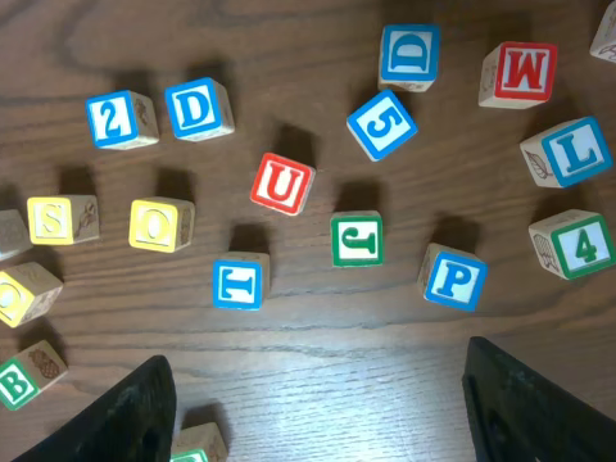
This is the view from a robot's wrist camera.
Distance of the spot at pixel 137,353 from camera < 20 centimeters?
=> No
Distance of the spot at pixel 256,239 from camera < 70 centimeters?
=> Yes
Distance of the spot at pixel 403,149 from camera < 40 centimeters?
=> Yes
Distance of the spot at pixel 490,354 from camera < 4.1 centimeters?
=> No
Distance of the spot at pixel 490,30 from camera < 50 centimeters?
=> Yes
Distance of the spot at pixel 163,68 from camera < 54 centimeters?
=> Yes
